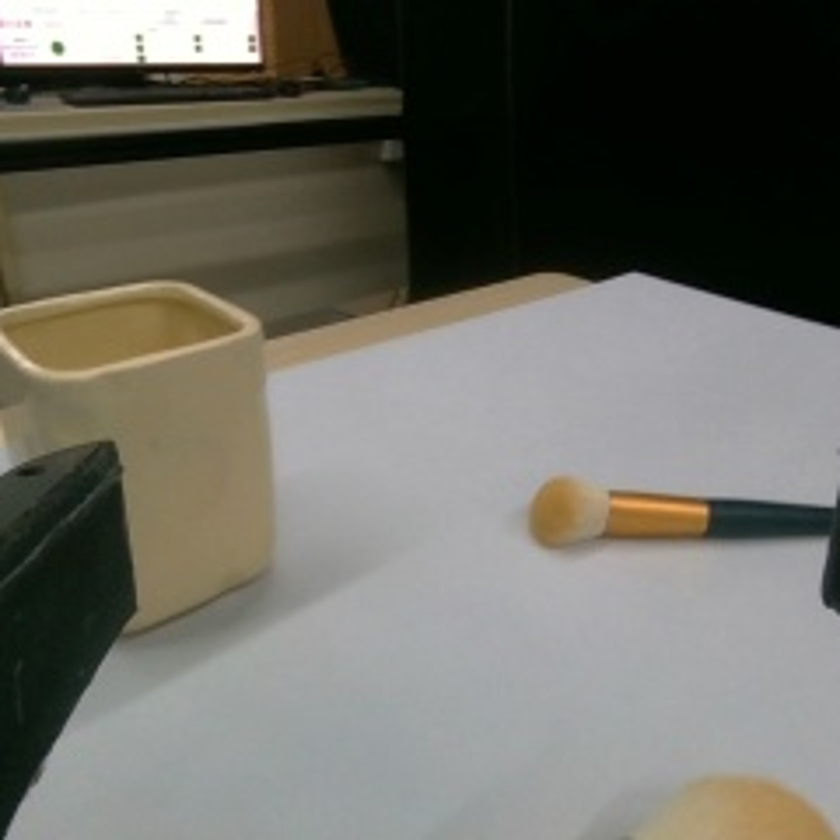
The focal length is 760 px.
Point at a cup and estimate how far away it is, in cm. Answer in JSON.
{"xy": [148, 365], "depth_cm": 24.1}
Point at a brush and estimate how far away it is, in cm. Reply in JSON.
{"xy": [579, 512], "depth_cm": 33.1}
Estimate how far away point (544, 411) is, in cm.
46.0
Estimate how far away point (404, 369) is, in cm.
51.5
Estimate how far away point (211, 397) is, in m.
0.26
